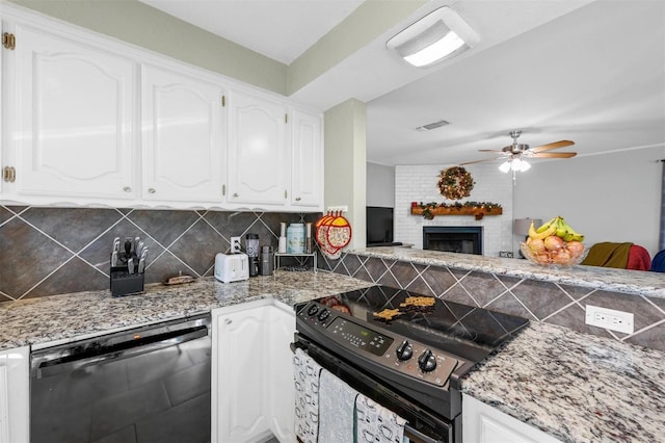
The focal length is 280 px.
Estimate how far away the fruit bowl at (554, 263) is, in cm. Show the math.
Opposite edges: (519, 250), (586, 255)
Actual size ≈ 29.0 cm
Size in the image = √((586 − 519)² + (255 − 250)²) = 67 px
Depth = focal length × actual size / size in the image = 280 × 29.0 / 67 = 121.2 cm
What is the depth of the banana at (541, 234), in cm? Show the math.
Opposite edges: (528, 231), (555, 231)
Actual size ≈ 11.9 cm
Size in the image = 555 − 528 = 27 px
Depth = focal length × actual size / size in the image = 280 × 11.9 / 27 = 123.4 cm
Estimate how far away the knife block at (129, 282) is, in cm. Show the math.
Opposite edges: (109, 282), (144, 282)
Actual size ≈ 18.4 cm
Size in the image = 144 − 109 = 35 px
Depth = focal length × actual size / size in the image = 280 × 18.4 / 35 = 147.2 cm
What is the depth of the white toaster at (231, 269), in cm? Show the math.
Opposite edges: (214, 267), (249, 267)
Actual size ≈ 22.9 cm
Size in the image = 249 − 214 = 35 px
Depth = focal length × actual size / size in the image = 280 × 22.9 / 35 = 183.2 cm
